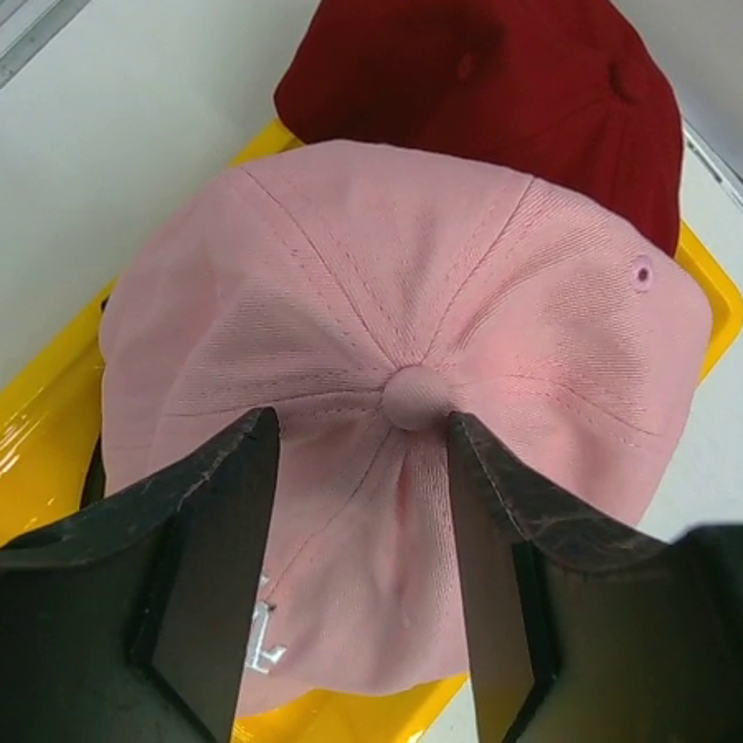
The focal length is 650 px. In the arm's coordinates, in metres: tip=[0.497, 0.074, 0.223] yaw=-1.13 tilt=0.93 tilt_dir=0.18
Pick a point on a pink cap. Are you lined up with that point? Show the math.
Pink cap: at (365, 289)
Spot straight below the gripper: (351, 422)
Gap right in the image: about 0.002 m
Gap up in the image: about 0.031 m
Image right, in the arm's axes = (cos(yaw), sin(yaw)) = (cos(-1.13), sin(-1.13)) = (0.427, -0.904)
Image up, in the arm's axes = (-sin(yaw), cos(yaw)) = (0.904, 0.427)
Move = gap right * image right + gap up * image up = 0.002 * (0.427, -0.904) + 0.031 * (0.904, 0.427) = (0.029, 0.011) m
Target = tip + move = (0.497, 0.074) + (0.029, 0.011) = (0.526, 0.085) m
Length of the move = sqrt(0.029^2 + 0.011^2) = 0.031 m
Lined up (within 0.02 m)? 0.031 >= 0.02, so no
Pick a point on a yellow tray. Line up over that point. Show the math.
Yellow tray: at (5, 477)
Spot straight below the gripper: (351, 422)
Gap right in the image: about -0.114 m
Gap up in the image: about -0.044 m
Image right, in the arm's axes = (cos(yaw), sin(yaw)) = (cos(-1.13), sin(-1.13)) = (0.427, -0.904)
Image up, in the arm's axes = (-sin(yaw), cos(yaw)) = (0.904, 0.427)
Move = gap right * image right + gap up * image up = -0.114 * (0.427, -0.904) + (-0.044) * (0.904, 0.427) = (-0.088, 0.084) m
Target = tip + move = (0.497, 0.074) + (-0.088, 0.084) = (0.409, 0.158) m
Length of the move = sqrt((-0.088)^2 + 0.084^2) = 0.122 m
Lined up already (within 0.02 m)? 0.122 >= 0.02, so no
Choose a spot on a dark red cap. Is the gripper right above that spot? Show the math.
Dark red cap: at (489, 56)
Spot straight below the gripper: (351, 422)
Gap right in the image: about 0.060 m
Gap up in the image: about 0.116 m
Image right, in the arm's axes = (cos(yaw), sin(yaw)) = (cos(-1.13), sin(-1.13)) = (0.427, -0.904)
Image up, in the arm's axes = (-sin(yaw), cos(yaw)) = (0.904, 0.427)
Move = gap right * image right + gap up * image up = 0.060 * (0.427, -0.904) + 0.116 * (0.904, 0.427) = (0.130, -0.005) m
Target = tip + move = (0.497, 0.074) + (0.130, -0.005) = (0.627, 0.069) m
Length of the move = sqrt(0.130^2 + (-0.005)^2) = 0.130 m
Lined up (within 0.02 m)? 0.130 >= 0.02, so no
